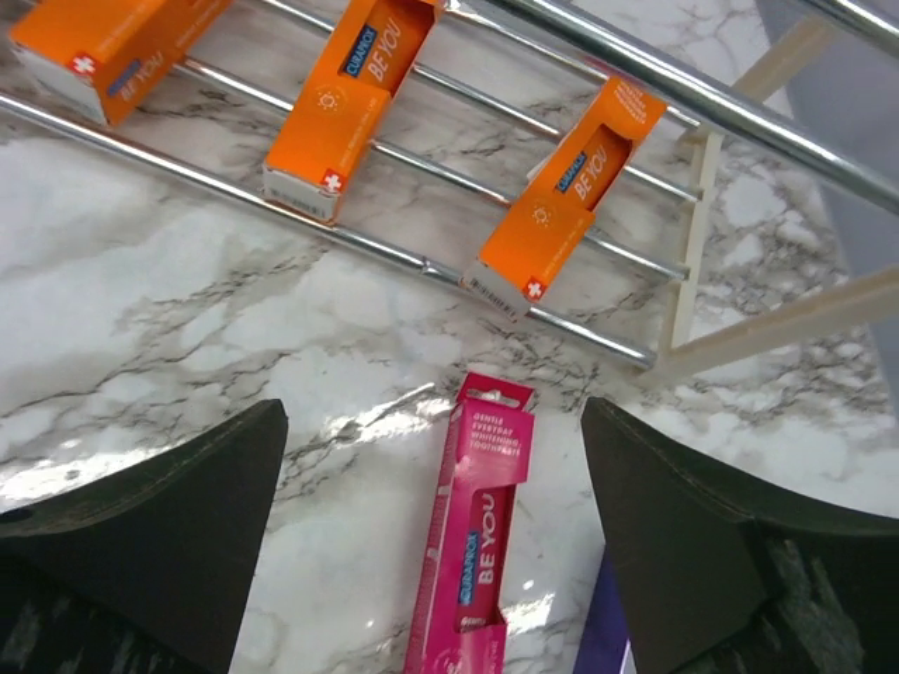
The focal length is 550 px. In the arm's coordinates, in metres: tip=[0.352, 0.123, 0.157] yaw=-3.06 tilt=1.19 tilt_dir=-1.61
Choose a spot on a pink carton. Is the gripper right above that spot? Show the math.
Pink carton: at (457, 638)
Going straight down, the gripper lands at: (368, 459)
Gap right in the picture ≈ 0.036 m
Gap up in the picture ≈ -0.078 m
Picture right, in the arm's axes = (cos(yaw), sin(yaw)) = (cos(-3.06), sin(-3.06)) = (-0.997, -0.082)
Picture up, in the arm's axes = (-sin(yaw), cos(yaw)) = (0.082, -0.997)
Move = gap right · picture right + gap up · picture up = 0.036 · (-0.997, -0.082) + (-0.078) · (0.082, -0.997) = (-0.042, 0.075) m
Target = tip + move = (0.352, 0.123) + (-0.042, 0.075) = (0.310, 0.198) m
Length of the move = √((-0.042)² + 0.075²) = 0.086 m
Lined up (within 0.02 m)? 0.086 ≥ 0.02, so no
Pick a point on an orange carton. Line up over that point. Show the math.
Orange carton: at (520, 260)
Going straight down, the gripper lands at: (368, 459)
Gap right in the picture ≈ 0.060 m
Gap up in the picture ≈ 0.086 m
Picture right, in the arm's axes = (cos(yaw), sin(yaw)) = (cos(-3.06), sin(-3.06)) = (-0.997, -0.082)
Picture up, in the arm's axes = (-sin(yaw), cos(yaw)) = (0.082, -0.997)
Move = gap right · picture right + gap up · picture up = 0.060 · (-0.997, -0.082) + 0.086 · (0.082, -0.997) = (-0.053, -0.091) m
Target = tip + move = (0.352, 0.123) + (-0.053, -0.091) = (0.299, 0.032) m
Length of the move = √((-0.053)² + (-0.091)²) = 0.105 m
Lined up to begin with (within 0.02 m)? 0.105 ≥ 0.02, so no
